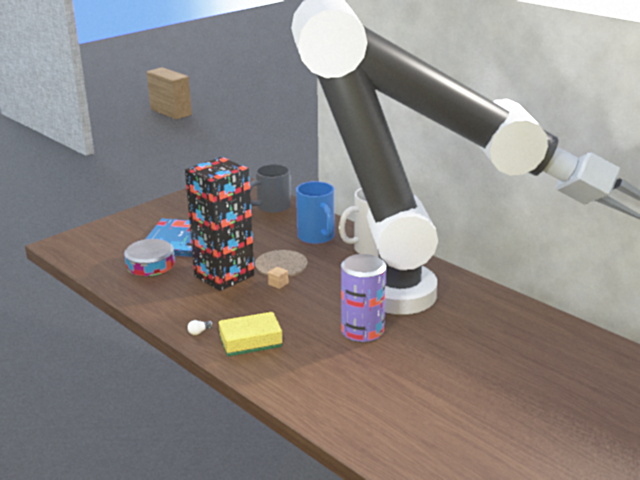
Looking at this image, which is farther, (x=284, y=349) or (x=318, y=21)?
(x=284, y=349)

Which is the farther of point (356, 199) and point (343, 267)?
point (356, 199)

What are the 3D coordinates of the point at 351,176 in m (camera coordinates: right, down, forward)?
(0.075, -0.151, 2.054)

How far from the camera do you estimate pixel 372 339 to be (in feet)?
4.30

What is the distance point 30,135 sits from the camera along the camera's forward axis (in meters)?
4.45

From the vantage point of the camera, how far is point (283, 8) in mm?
6986

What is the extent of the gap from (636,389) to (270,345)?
52.7cm

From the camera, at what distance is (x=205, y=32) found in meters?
6.31

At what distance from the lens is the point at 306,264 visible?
1.52 metres

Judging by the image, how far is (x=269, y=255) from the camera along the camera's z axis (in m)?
1.56

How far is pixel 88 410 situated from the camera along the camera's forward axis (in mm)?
2457

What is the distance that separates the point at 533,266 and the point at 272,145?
2.67 m

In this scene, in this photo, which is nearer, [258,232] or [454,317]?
[454,317]

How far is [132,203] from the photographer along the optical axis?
3695 millimetres

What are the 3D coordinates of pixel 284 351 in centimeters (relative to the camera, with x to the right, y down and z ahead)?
(-5.3, 16.7, 129.6)

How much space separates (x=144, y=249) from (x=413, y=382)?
56.0cm

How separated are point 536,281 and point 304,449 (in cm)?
79.5
